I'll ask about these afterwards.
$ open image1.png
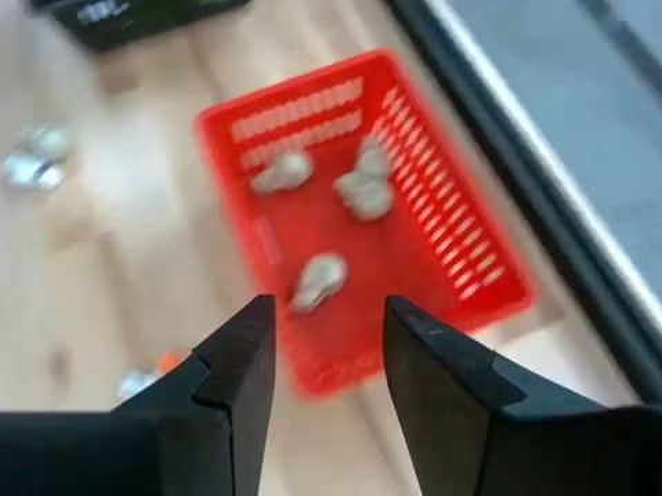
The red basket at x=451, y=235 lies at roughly 244 millimeters from the camera.
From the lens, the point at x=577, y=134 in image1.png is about 1179 millimeters away.
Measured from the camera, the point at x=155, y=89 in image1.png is 300 millimeters away.
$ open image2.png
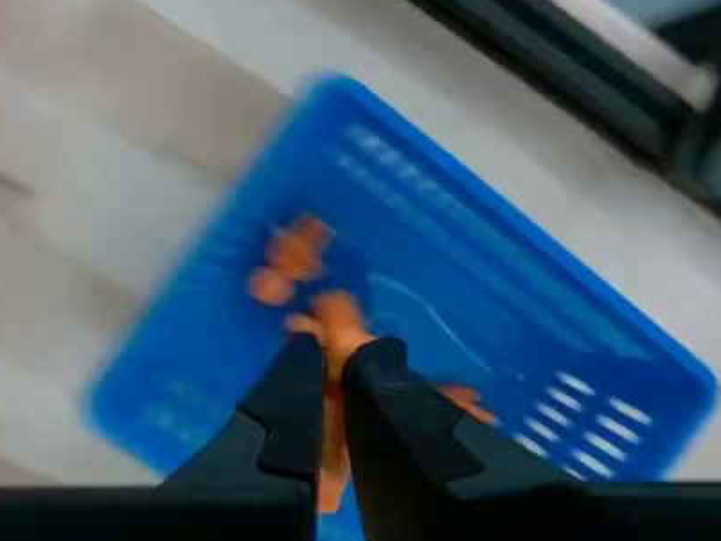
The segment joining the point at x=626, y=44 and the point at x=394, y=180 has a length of 115 millimeters.
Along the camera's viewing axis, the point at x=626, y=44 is 234 millimeters out.
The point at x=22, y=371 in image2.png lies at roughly 191 millimeters from the camera.
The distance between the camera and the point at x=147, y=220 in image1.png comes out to 267 millimeters.
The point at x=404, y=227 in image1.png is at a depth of 268 millimeters.
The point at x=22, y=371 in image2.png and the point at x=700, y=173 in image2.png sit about 248 millimeters from each other.
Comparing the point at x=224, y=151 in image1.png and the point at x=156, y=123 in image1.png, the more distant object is the point at x=156, y=123 in image1.png.
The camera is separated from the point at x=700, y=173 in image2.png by 220 millimeters.
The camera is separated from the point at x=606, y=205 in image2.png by 241 millimeters.
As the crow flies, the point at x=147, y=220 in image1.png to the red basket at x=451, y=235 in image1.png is 178 millimeters.
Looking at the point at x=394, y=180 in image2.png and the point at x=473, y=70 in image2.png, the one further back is the point at x=473, y=70 in image2.png.
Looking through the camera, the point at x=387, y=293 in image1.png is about 255 millimeters away.
